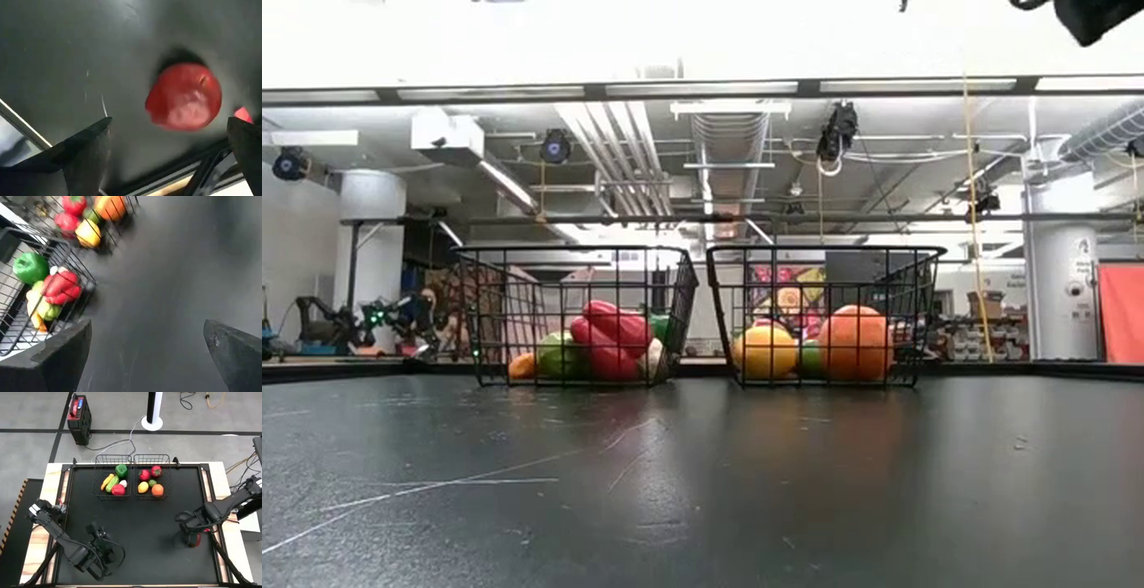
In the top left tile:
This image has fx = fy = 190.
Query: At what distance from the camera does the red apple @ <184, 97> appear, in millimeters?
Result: Somewhere near 192 millimeters.
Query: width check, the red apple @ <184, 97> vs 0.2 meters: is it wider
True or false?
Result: false
